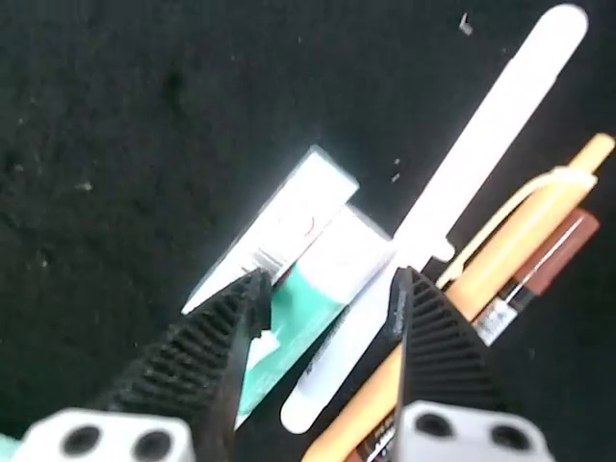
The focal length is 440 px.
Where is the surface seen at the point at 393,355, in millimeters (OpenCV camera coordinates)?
(29, 41, 138)

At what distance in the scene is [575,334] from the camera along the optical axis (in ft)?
0.450

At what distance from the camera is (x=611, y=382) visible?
0.141 meters

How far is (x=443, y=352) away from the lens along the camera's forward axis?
94 millimetres

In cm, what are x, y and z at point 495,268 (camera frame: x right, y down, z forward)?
(5.5, 1.2, 12.5)

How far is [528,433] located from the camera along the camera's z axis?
0.073m

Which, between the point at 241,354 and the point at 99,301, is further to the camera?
the point at 99,301

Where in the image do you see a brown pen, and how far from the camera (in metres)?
[551, 252], 0.124 metres

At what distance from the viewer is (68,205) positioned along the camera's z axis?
0.136 m

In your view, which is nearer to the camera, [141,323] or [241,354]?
[241,354]

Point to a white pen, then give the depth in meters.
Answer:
(486, 144), 0.117 meters

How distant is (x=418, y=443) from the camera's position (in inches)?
2.81

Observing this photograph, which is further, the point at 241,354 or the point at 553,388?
the point at 553,388

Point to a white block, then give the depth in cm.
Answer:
(284, 226), 12.4 cm

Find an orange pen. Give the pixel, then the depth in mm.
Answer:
(520,226), 122 mm

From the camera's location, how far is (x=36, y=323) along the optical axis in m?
0.148

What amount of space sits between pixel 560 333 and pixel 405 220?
6.3cm

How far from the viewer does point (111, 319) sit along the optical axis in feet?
0.479

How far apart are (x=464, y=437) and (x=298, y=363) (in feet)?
0.267

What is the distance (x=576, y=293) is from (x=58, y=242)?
0.530ft

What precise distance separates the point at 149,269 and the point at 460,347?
3.75 inches
